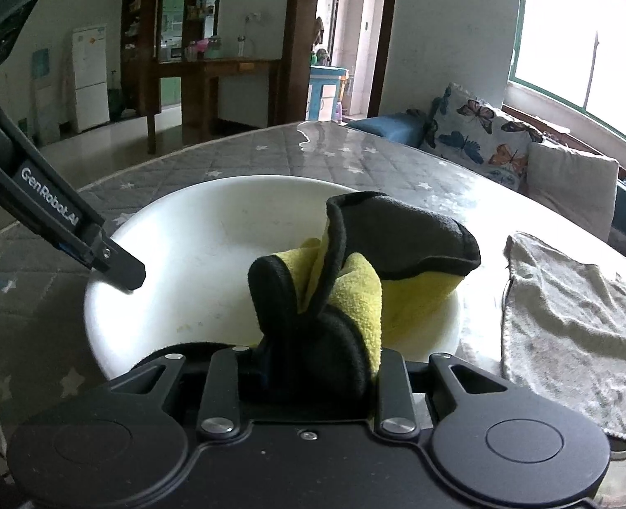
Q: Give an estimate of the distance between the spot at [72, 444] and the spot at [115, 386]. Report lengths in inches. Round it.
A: 1 inch
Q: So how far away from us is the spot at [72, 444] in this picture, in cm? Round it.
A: 4 centimetres
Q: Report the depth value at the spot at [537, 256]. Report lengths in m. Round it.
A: 0.29 metres
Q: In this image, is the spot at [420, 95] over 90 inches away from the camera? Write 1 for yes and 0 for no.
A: 0
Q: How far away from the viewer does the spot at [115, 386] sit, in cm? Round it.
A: 6 centimetres
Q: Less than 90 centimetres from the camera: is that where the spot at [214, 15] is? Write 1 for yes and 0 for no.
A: 0
